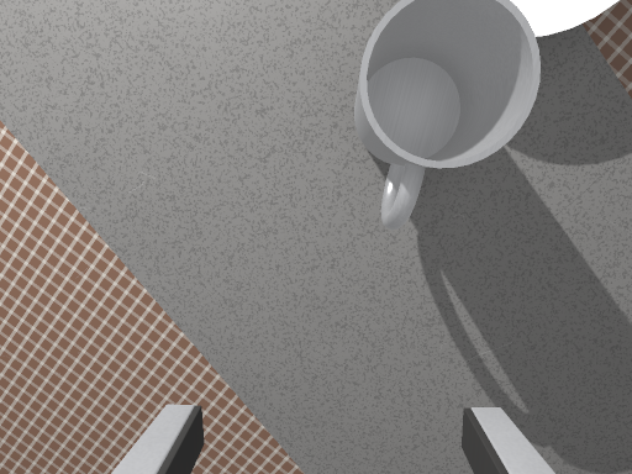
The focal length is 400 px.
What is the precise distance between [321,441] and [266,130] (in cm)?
24.9

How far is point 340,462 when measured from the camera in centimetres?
32.5

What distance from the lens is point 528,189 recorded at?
275 mm

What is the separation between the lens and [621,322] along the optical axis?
0.942 ft

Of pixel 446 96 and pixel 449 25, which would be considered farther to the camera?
pixel 446 96

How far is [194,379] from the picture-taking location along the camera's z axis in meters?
0.32

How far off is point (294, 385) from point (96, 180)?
0.22 meters

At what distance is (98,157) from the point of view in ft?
0.96

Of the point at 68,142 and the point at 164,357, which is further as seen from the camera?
the point at 164,357

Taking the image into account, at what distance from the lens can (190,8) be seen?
0.884ft

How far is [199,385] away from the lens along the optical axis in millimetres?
323

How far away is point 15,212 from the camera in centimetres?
30.7

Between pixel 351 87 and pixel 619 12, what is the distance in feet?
0.57

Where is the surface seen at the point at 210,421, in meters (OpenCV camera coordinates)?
(-0.087, 0.153, 0.328)

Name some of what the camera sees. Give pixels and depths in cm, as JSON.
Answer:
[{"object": "mug", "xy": [442, 89], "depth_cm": 26.4}]

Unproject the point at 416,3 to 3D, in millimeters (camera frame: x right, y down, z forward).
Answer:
(42, -98, 165)

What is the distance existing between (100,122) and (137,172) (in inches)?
1.71

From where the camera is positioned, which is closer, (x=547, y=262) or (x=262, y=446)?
(x=547, y=262)
